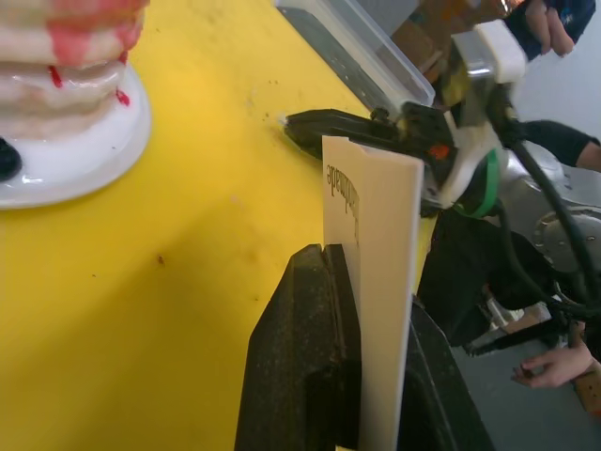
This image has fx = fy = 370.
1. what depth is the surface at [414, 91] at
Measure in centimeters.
48.4
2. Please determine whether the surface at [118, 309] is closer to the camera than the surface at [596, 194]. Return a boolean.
True
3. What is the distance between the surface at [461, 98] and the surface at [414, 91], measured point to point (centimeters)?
31.8
